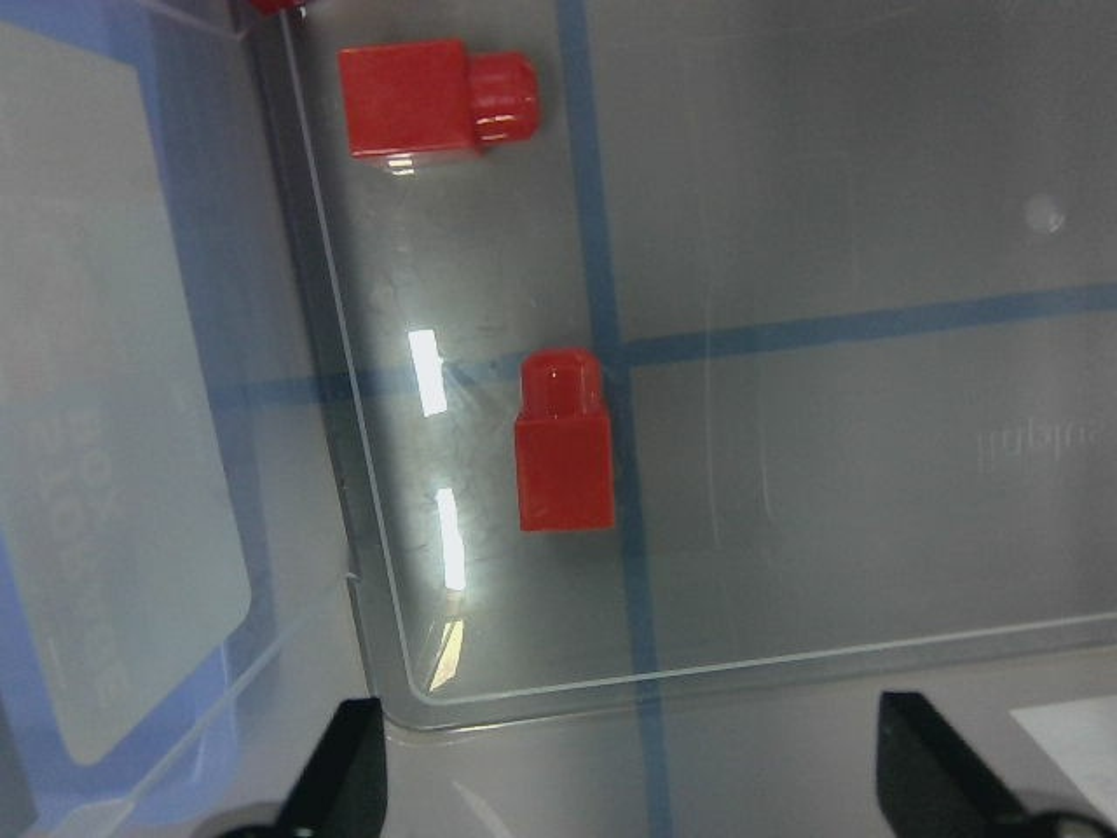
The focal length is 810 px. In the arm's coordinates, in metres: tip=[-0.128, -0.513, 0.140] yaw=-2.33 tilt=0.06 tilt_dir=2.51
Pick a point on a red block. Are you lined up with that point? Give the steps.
Red block: pixel (564, 440)
Spot straight below the gripper: (596, 509)
Offset right in the image ≈ -0.011 m
Offset up in the image ≈ 0.035 m
Image right, in the arm's axes = (cos(yaw), sin(yaw)) = (cos(-2.33), sin(-2.33)) = (-0.688, -0.725)
Image up, in the arm's axes = (-sin(yaw), cos(yaw)) = (0.725, -0.688)
Move = offset right · image right + offset up · image up = -0.011 · (-0.688, -0.725) + 0.035 · (0.725, -0.688) = (0.033, -0.016) m
Goal = tip + move = (-0.128, -0.513) + (0.033, -0.016) = (-0.095, -0.529) m
Length of the move = √(0.033² + (-0.016)²) = 0.037 m
Lined up (within 0.02 m)? 0.037 ≥ 0.02, so no
